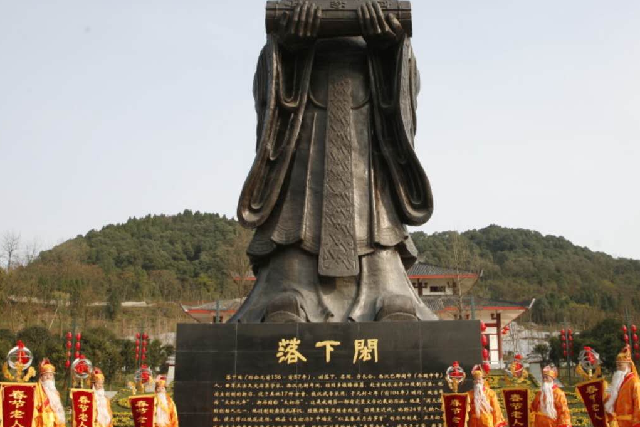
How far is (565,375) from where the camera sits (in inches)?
1003

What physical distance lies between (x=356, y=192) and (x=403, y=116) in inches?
39.1

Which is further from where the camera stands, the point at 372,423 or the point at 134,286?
the point at 134,286

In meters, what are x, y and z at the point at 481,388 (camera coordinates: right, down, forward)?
(1.52, 1.64, 6.30)

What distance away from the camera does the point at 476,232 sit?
198 feet

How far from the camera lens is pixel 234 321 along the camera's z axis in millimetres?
7172

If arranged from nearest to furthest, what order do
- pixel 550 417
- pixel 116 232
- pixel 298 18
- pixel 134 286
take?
pixel 550 417
pixel 298 18
pixel 134 286
pixel 116 232

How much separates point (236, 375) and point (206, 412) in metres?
0.44

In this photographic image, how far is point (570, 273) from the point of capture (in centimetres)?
4726

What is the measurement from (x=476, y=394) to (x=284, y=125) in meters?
3.67

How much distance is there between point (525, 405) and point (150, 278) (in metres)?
37.5

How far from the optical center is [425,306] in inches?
294

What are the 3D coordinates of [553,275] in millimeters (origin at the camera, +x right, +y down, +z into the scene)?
(16201, 4303, 46536)

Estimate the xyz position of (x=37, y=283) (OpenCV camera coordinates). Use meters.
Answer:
(-12.69, 3.13, 31.15)

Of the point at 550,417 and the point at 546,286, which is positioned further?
the point at 546,286

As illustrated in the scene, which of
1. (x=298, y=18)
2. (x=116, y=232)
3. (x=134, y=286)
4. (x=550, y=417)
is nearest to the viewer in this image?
(x=550, y=417)

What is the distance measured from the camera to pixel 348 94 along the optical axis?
7.82 meters

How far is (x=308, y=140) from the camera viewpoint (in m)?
7.83

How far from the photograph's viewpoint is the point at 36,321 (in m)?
29.9

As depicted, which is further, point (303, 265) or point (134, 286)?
point (134, 286)

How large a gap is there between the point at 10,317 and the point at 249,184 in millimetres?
24298

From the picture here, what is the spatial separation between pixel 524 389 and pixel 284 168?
11.3 feet

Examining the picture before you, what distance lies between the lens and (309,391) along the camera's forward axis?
6.54 m
